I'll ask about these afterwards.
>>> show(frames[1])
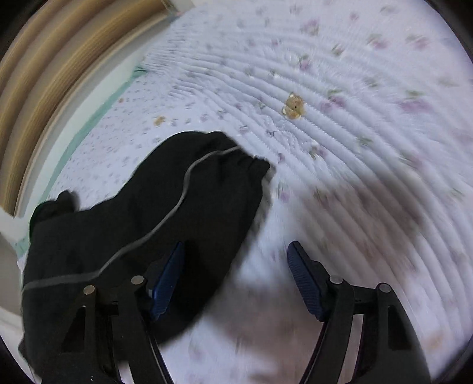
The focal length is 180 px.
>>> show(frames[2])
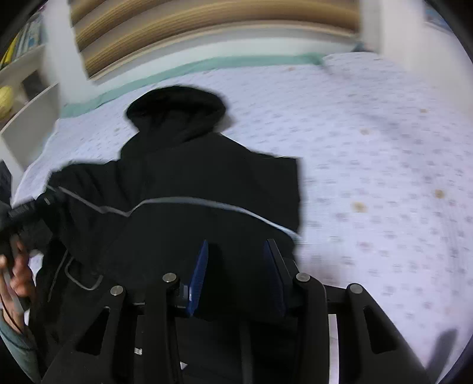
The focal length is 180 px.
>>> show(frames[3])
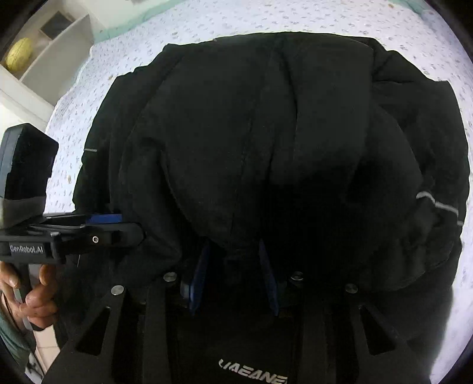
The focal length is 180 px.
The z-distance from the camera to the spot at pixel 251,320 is 0.086 meters.
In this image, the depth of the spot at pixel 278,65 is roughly 0.117 meters.
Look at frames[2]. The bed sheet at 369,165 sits 0.276 meters from the camera.
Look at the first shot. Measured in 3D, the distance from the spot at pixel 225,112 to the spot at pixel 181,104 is 0.128 meters.
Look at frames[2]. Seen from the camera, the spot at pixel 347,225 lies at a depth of 0.221 meters.
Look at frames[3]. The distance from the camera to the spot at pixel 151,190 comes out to 0.113 meters.
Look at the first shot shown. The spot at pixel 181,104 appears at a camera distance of 0.273 meters.
